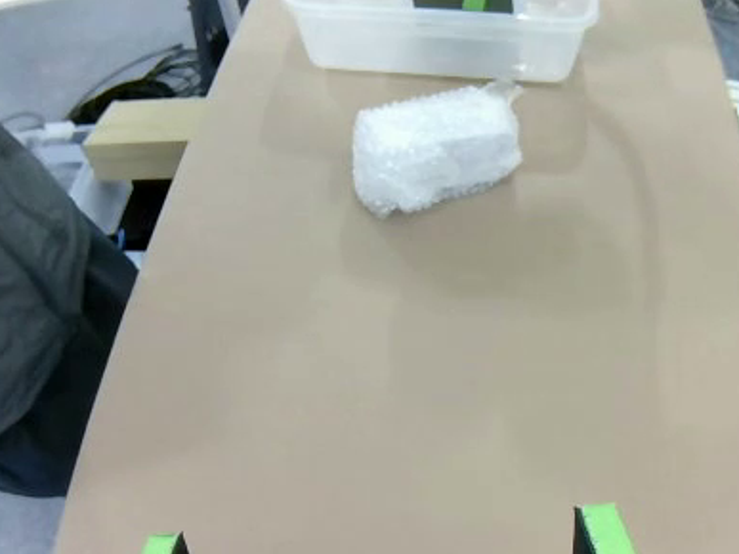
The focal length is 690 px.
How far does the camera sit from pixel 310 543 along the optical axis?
487mm

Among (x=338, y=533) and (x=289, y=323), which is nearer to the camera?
(x=338, y=533)

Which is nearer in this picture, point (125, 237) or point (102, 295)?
point (102, 295)

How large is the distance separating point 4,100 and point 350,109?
2.082m

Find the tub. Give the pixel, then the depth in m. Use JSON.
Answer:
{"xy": [335, 29], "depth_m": 0.698}

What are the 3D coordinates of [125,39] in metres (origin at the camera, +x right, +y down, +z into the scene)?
(-0.898, -0.894, 2.371)

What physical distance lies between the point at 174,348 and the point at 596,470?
1.200 ft

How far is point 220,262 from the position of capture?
63.1 cm

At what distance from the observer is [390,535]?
1.595ft

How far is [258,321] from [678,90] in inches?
20.97

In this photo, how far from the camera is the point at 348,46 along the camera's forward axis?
722 mm

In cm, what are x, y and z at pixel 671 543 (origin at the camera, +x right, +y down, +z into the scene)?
(22.9, 19.7, 46.2)

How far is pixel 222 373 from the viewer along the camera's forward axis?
1.867ft

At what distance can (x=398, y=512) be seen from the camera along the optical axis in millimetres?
495

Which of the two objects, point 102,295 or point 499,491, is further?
point 102,295

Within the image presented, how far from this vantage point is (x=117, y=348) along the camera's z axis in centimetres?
59.0

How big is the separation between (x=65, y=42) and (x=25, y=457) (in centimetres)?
213.6

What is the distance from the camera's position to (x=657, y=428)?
1.687 feet
